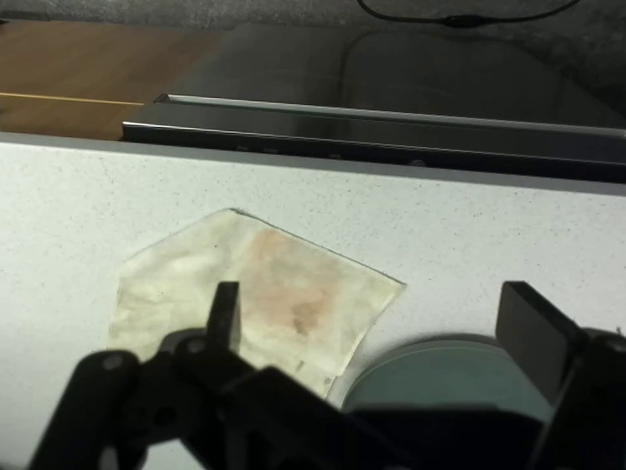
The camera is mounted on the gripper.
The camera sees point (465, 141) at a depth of 0.52 m.
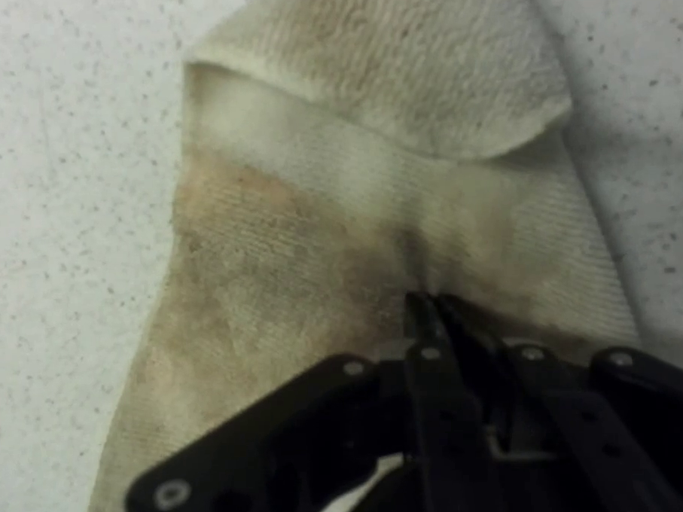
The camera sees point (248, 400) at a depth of 0.19 m.
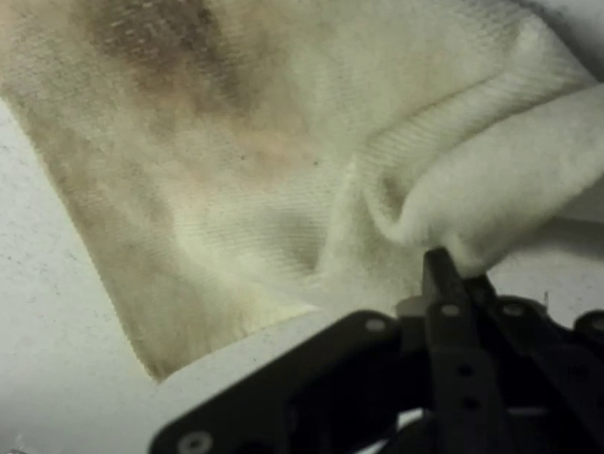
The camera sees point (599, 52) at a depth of 0.13 m.
